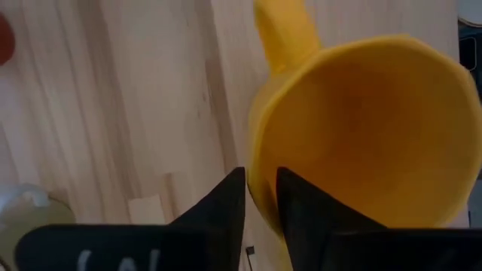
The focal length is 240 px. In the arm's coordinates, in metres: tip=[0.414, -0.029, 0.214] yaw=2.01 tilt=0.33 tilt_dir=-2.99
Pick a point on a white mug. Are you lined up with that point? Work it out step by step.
White mug: pixel (24, 217)
Where the gripper would land: (265, 180)
Gap right in the image ≈ -0.267 m
Gap up in the image ≈ -0.087 m
Image right, in the arm's axes = (cos(yaw), sin(yaw)) = (cos(2.01), sin(2.01)) = (-0.425, 0.905)
Image up, in the arm's axes = (-sin(yaw), cos(yaw)) = (-0.905, -0.425)
Move = gap right · image right + gap up · image up = -0.267 · (-0.425, 0.905) + (-0.087) · (-0.905, -0.425) = (0.192, -0.205) m
Target = tip + move = (0.414, -0.029) + (0.192, -0.205) = (0.606, -0.234) m
Distance to move = √(0.192² + (-0.205)²) = 0.281 m
Lined up (within 0.02 m)? 0.281 ≥ 0.02, so no
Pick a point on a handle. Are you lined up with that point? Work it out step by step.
Handle: pixel (41, 199)
Where the gripper would land: (265, 180)
Gap right in the image ≈ -0.248 m
Gap up in the image ≈ -0.065 m
Image right, in the arm's axes = (cos(yaw), sin(yaw)) = (cos(2.01), sin(2.01)) = (-0.425, 0.905)
Image up, in the arm's axes = (-sin(yaw), cos(yaw)) = (-0.905, -0.425)
Move = gap right · image right + gap up · image up = -0.248 · (-0.425, 0.905) + (-0.065) · (-0.905, -0.425) = (0.164, -0.197) m
Target = tip + move = (0.414, -0.029) + (0.164, -0.197) = (0.578, -0.226) m
Distance to move = √(0.164² + (-0.197)²) = 0.256 m
Lined up (within 0.02 m)? 0.256 ≥ 0.02, so no
